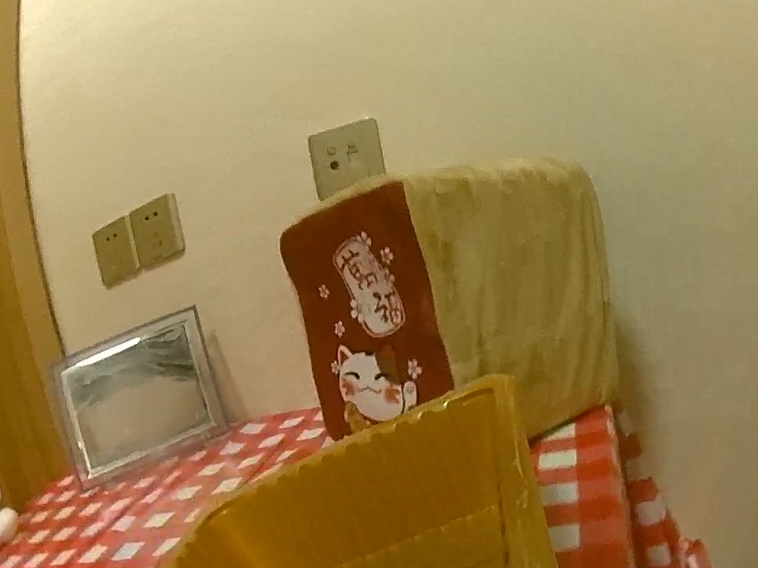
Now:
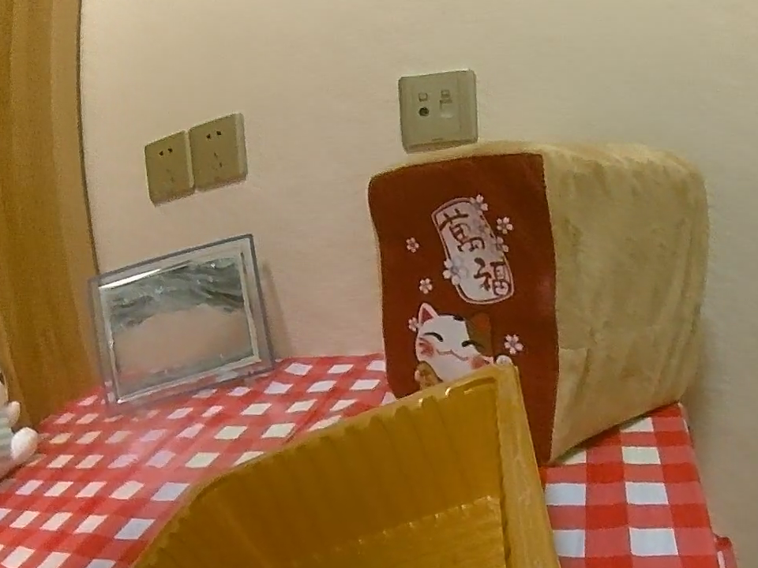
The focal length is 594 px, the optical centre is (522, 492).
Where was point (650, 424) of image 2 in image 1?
[573, 428]
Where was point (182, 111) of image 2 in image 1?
[119, 197]
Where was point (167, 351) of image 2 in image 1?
[129, 424]
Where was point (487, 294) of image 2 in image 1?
[387, 325]
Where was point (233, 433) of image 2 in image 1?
[188, 493]
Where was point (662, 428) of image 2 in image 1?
[584, 430]
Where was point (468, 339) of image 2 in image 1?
[379, 372]
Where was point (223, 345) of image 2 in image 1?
[179, 414]
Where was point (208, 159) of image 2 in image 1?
[149, 239]
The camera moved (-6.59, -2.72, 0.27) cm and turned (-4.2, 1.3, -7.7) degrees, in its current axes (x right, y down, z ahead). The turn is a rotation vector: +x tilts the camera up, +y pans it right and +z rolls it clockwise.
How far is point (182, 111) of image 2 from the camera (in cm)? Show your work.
Same point in image 1: (119, 197)
Lens distortion: too large to triangulate
Estimated depth ≈ 54.5 cm
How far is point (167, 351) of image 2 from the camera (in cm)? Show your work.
Same point in image 1: (129, 424)
Lens distortion: too large to triangulate
Estimated depth ≈ 58.3 cm
